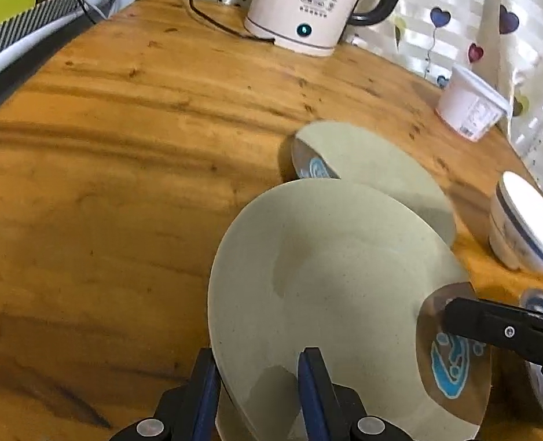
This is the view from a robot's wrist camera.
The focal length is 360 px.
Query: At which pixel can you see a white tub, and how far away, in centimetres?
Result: <470, 103>, 45 centimetres
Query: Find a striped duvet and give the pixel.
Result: No striped duvet in this image.
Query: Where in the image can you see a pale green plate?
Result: <334, 286>
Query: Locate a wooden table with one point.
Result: <73, 205>
